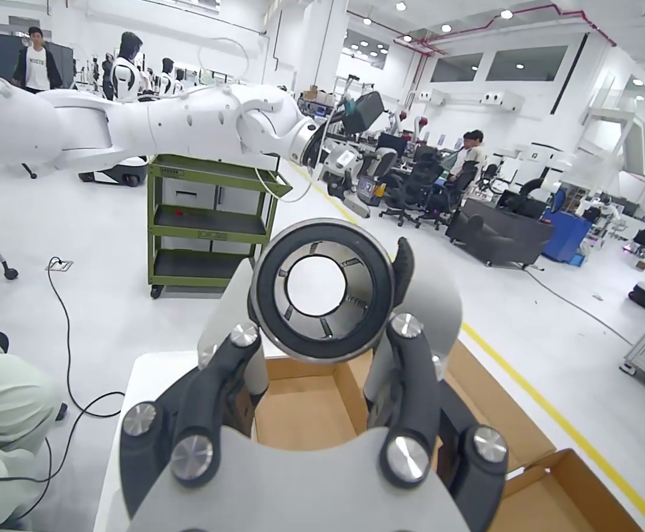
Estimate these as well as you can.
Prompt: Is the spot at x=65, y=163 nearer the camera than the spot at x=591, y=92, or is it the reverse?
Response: spot at x=65, y=163

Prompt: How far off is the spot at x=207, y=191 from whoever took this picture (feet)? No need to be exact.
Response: 6

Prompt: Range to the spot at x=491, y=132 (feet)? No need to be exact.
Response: 18

